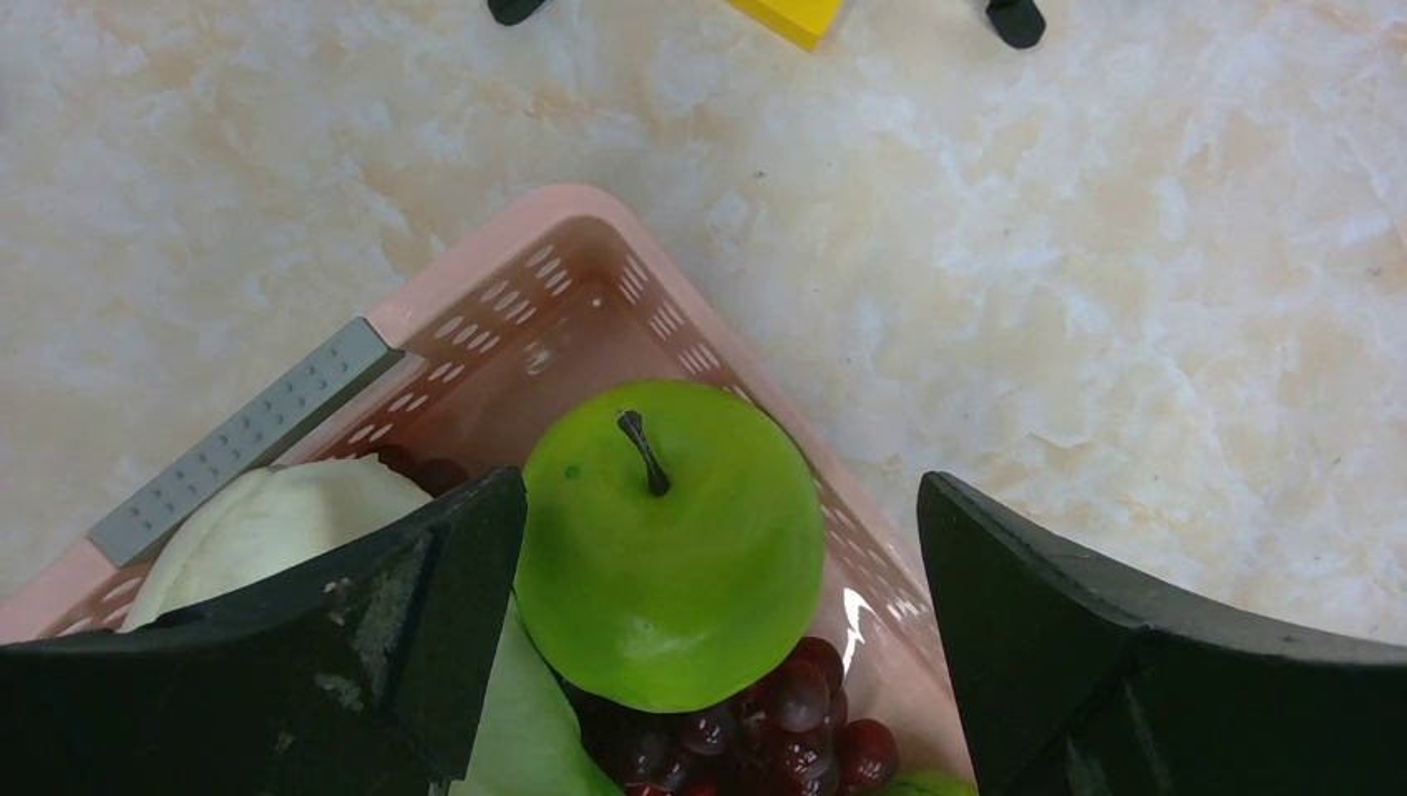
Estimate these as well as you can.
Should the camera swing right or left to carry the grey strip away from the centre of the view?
right
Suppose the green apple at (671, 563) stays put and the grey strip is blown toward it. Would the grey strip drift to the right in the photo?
yes
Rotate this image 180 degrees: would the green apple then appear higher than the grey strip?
yes
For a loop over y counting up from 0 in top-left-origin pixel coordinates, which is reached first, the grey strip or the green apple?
the grey strip
